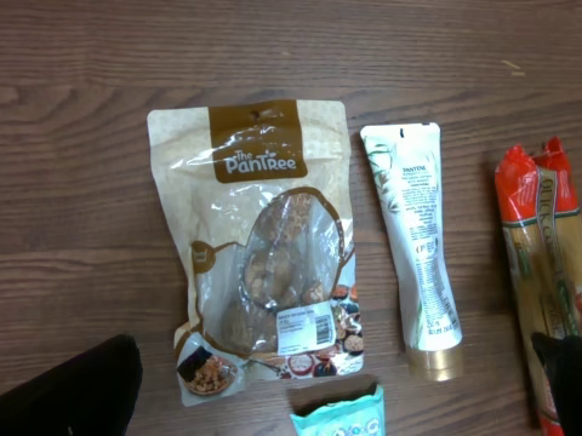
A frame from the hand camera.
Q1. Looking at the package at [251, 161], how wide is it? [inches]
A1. It's about 5.2 inches across.

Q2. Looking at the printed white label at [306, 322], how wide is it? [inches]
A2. It's about 1.8 inches across.

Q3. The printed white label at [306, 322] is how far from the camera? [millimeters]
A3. Approximately 315 millimeters.

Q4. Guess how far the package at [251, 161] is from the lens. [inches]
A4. The depth is 11.6 inches.

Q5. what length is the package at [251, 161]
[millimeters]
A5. It measures roughly 216 millimeters.

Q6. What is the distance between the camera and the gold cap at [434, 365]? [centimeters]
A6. It's 31.1 centimeters away.

